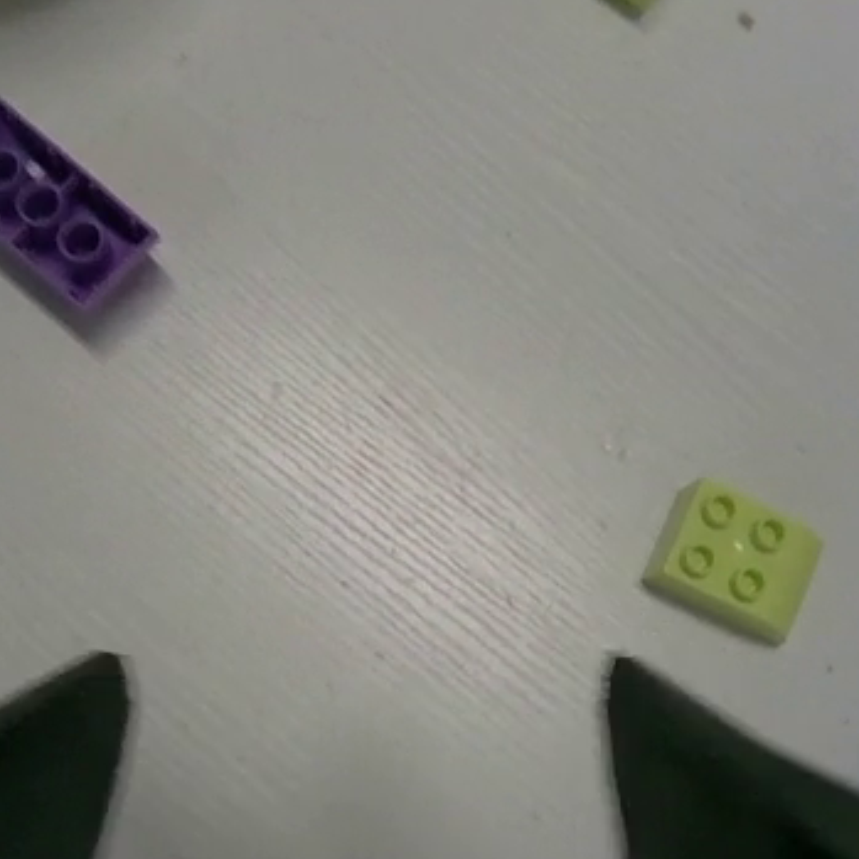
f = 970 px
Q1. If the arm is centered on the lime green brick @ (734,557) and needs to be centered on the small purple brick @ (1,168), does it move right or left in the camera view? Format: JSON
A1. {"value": "left"}

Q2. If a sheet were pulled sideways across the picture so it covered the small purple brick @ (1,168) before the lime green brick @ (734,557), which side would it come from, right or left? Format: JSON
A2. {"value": "left"}

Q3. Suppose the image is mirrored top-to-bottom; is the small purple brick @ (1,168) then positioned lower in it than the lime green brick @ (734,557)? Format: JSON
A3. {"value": "yes"}

